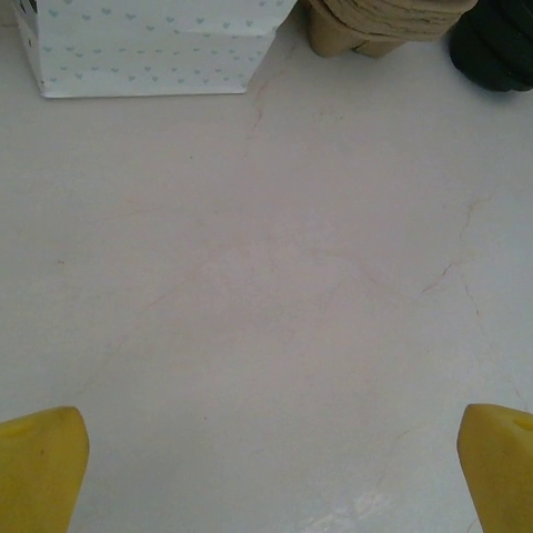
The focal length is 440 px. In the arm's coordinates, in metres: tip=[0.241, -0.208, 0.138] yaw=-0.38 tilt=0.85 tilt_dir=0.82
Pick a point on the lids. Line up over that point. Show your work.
Lids: pixel (520, 38)
Spot straight below the gripper: (171, 420)
Offset right in the picture ≈ 0.214 m
Offset up in the picture ≈ 0.248 m
Picture right, in the arm's axes = (cos(yaw), sin(yaw)) = (cos(-0.38), sin(-0.38)) = (0.929, -0.371)
Picture up, in the arm's axes = (-sin(yaw), cos(yaw)) = (0.371, 0.929)
Move = offset right × picture right + offset up × picture up = 0.214 × (0.929, -0.371) + 0.248 × (0.371, 0.929) = (0.291, 0.151) m
Target = tip + move = (0.241, -0.208) + (0.291, 0.151) = (0.532, -0.057) m
Distance to move = √(0.291² + 0.151²) = 0.328 m
Lined up before moving (within 0.02 m)? 0.328 ≥ 0.02, so no
